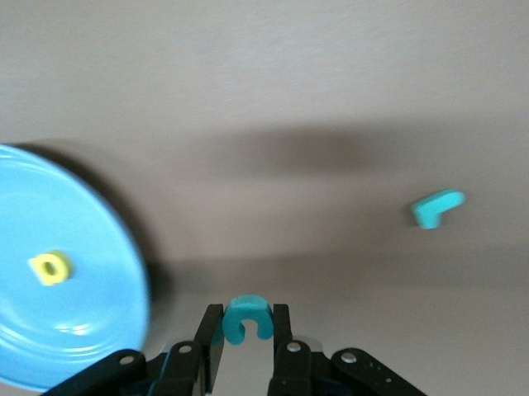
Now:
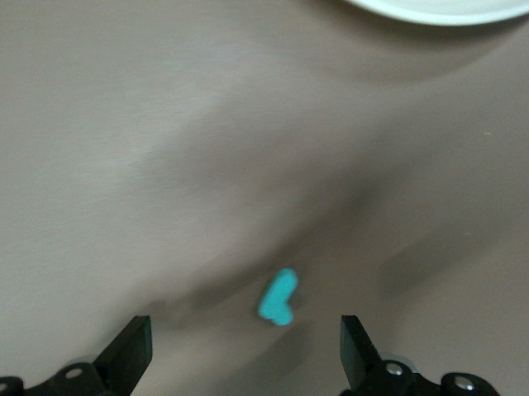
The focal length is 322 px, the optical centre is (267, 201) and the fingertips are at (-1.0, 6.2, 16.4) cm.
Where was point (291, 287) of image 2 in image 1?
[455, 203]
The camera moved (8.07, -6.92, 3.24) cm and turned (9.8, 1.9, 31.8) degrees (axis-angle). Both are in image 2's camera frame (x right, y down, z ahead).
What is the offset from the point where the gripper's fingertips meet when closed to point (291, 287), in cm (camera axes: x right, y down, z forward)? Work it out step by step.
Match in image 1: (455, 203)
Lens distortion: small
With the camera's turn undone = (455, 203) rotated by (-9.8, -1.9, -31.8) degrees = (428, 161)
Disparity in x = 428 - 291 = 137 px
Pixels from centre = 428 - 267 = 161 px
Depth = (focal length * move right - pixels from centre * move ahead) / disparity = (322 * 8.07 - 161 * 3.24) / 137 = (2598.54 - 521.64) / 137 = 2076.9 / 137 = 15.2 cm
Right of the camera = (x - centre x) * depth / focal length = (291 - 267) * 15.2 / 322 = 1.1 cm
Down from the camera = (y - centre y) * depth / focal length = (287 - 201) * 15.2 / 322 = 4.1 cm
Offset = (right, down, depth) - fingertips = (1.1, 4.1, 15.2) - (-1.0, 6.2, 16.4) = (2.1, -2.1, -1.2) cm
Between the fingers? no
